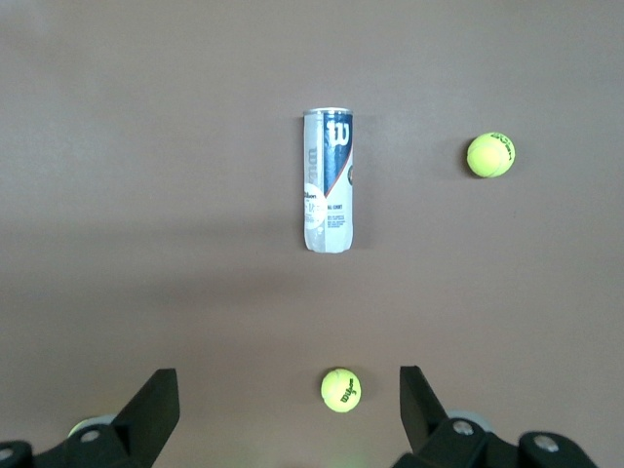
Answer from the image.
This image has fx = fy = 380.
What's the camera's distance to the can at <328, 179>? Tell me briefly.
Roughly 0.547 m.
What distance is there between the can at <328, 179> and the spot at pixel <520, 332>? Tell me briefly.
They're about 0.438 m apart.
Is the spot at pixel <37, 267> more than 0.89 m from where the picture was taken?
No.
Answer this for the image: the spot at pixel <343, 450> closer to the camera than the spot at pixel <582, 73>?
No.
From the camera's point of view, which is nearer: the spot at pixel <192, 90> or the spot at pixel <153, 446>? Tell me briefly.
The spot at pixel <153, 446> is nearer.
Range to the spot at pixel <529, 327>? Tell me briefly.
Depth: 0.655 m.
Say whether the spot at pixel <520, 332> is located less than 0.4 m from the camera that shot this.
No.
